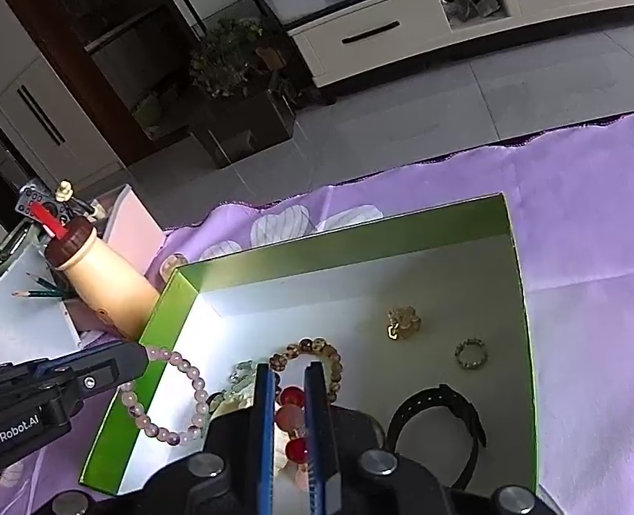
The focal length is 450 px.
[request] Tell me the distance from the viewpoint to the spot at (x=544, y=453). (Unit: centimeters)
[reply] 20.9 cm
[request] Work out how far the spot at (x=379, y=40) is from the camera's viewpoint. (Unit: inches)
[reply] 62.0 in
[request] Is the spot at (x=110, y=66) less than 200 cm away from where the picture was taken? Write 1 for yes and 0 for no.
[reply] 0
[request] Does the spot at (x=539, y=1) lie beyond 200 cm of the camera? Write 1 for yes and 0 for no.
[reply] 0
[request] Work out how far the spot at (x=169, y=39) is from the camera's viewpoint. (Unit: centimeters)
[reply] 322.0 cm
